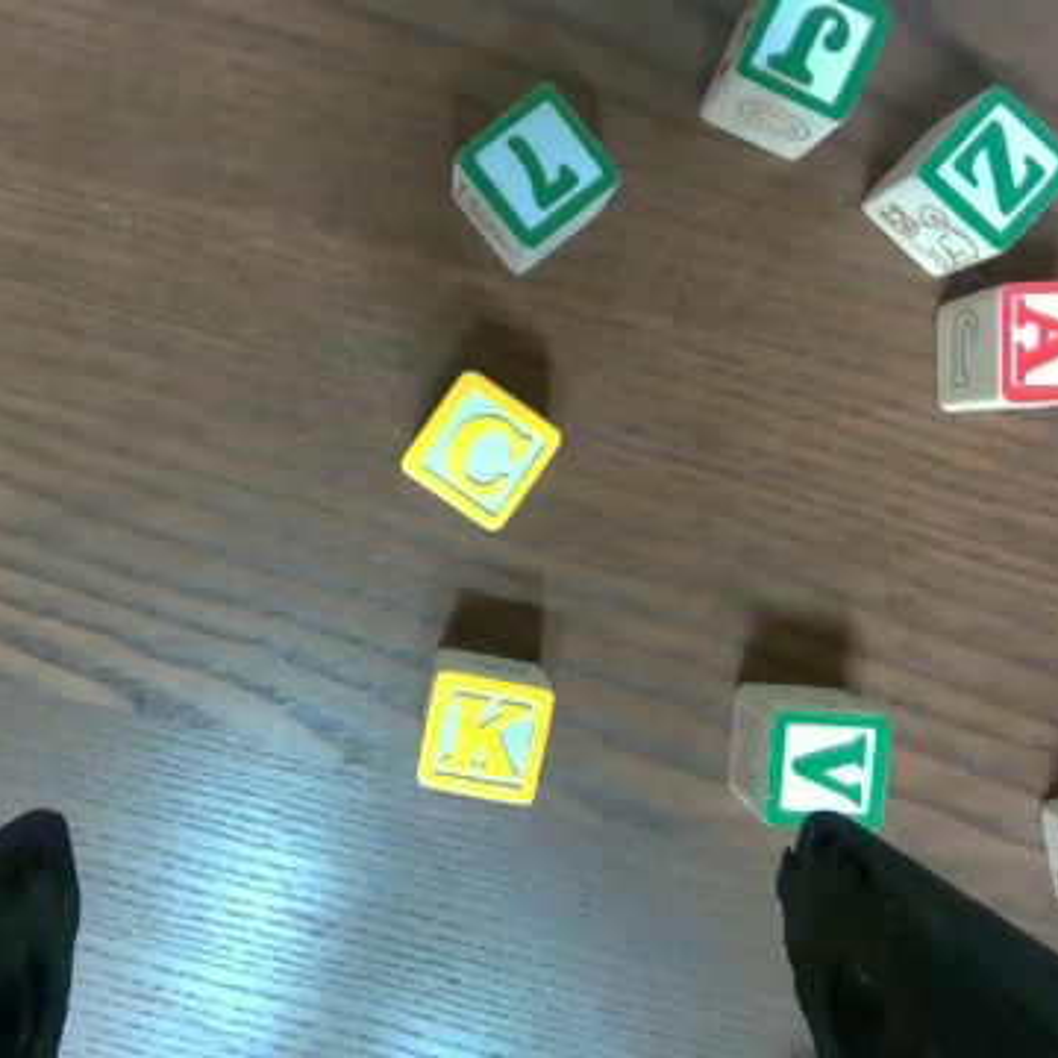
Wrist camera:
Input: If the robot grabbed at the view's centre and missed the block located at 985,171, which way should the next attempt move, left or right?
Output: Right.
Input: Which side of the yellow cube located at 483,451, left or right in the camera view, faces away from the block located at 985,171?
Output: Left.
